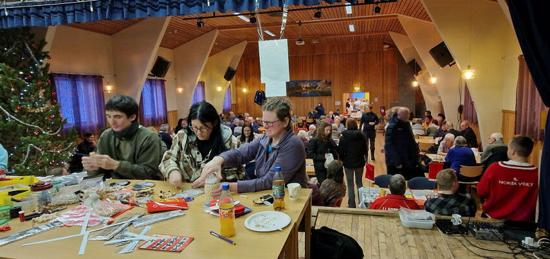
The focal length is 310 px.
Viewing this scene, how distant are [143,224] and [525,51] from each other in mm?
3030

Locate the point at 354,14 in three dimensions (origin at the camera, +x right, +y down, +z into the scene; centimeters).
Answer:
(260, -374, 1006)

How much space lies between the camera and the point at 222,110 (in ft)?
51.3

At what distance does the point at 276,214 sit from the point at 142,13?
283cm

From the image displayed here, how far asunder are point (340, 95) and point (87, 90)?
12.4 metres

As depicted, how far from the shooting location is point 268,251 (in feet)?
4.19

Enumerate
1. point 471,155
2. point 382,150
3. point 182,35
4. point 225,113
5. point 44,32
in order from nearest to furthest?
point 471,155
point 44,32
point 382,150
point 182,35
point 225,113

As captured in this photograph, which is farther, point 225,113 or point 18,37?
point 225,113

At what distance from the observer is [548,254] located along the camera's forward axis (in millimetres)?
2401

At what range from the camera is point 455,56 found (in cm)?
713

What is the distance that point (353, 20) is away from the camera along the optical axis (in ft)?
35.6

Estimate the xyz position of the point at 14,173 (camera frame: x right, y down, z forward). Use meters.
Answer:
(-4.24, 0.72, 5.10)

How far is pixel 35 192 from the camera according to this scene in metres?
1.89

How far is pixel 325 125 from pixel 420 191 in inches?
69.3

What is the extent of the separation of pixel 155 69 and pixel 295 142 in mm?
9927

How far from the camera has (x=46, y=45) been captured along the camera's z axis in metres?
6.22

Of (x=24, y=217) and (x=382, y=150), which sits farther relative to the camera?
(x=382, y=150)

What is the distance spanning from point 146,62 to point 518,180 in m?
8.77

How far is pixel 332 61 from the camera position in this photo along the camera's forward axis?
17107 mm

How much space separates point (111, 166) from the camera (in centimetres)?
236

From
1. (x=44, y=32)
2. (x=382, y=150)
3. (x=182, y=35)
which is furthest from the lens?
(x=182, y=35)

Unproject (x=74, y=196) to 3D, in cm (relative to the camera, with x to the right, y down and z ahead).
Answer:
(-126, 42, 196)
